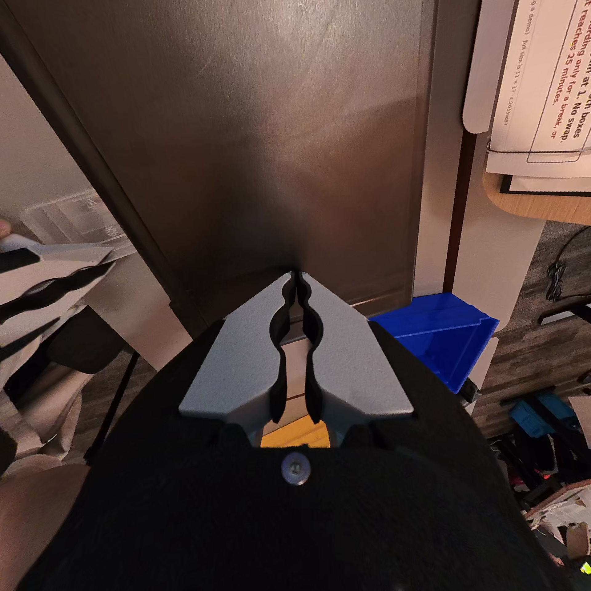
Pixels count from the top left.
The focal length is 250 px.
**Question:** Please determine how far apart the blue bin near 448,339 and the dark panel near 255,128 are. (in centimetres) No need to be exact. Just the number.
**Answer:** 56

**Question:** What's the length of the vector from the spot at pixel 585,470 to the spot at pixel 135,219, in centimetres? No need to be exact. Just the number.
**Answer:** 392

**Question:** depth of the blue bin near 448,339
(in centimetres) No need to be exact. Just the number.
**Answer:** 52

